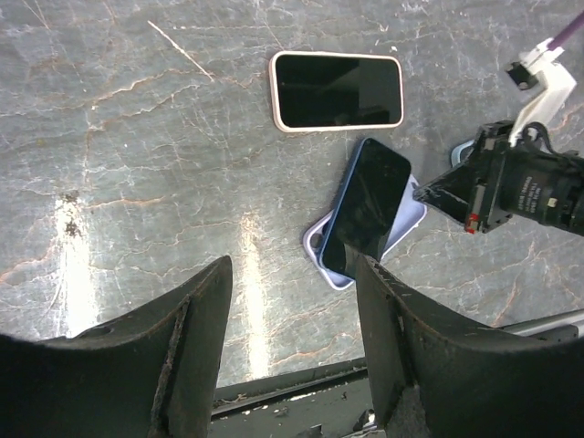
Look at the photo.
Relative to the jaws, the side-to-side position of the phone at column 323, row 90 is 2.8 cm right.
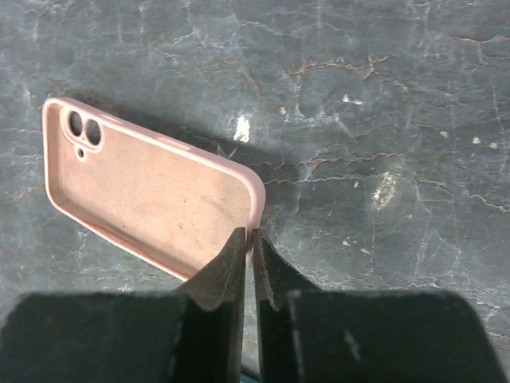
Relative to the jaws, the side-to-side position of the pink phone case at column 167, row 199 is 4.9 cm left.
